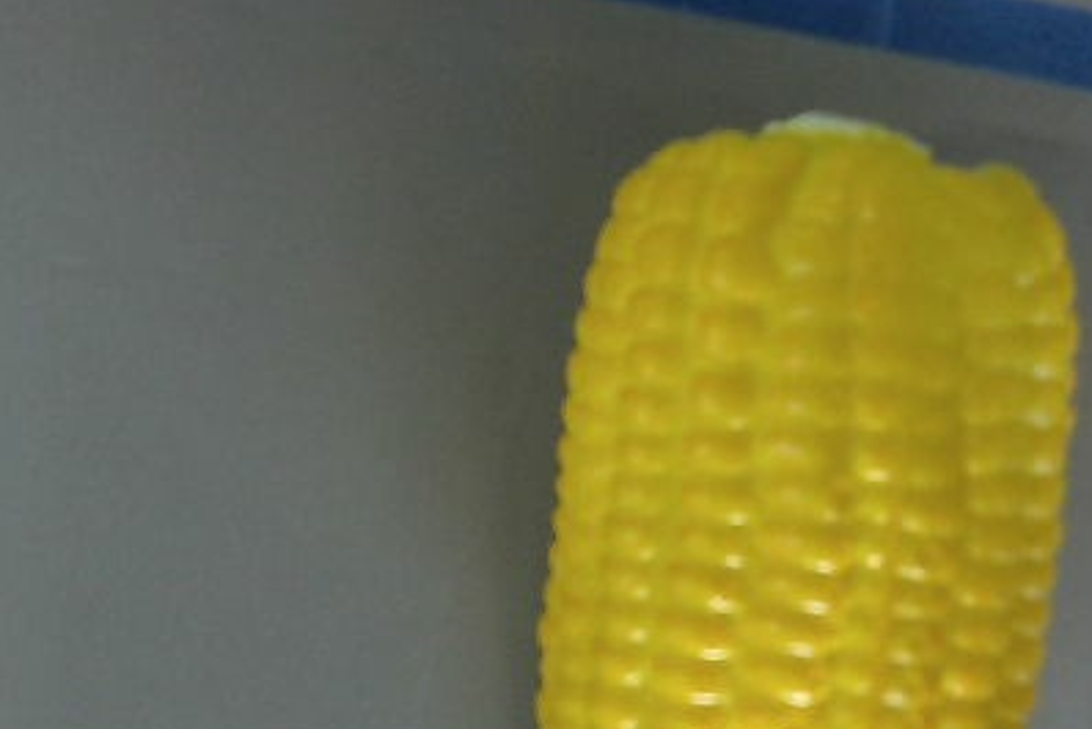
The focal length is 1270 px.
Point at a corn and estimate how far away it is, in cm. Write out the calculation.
Location: (818, 405)
Edge pixels: (551, 559), (1049, 611)
Size in pixels = √((1049 − 551)² + (611 − 559)²) = 501 px
Real size ≈ 4.9 cm
Depth = focal length × real size / size in pixels = 1270 × 4.9 / 501 = 12.4 cm
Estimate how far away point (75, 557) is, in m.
0.16
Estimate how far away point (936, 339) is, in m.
0.12
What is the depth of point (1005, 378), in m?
0.12
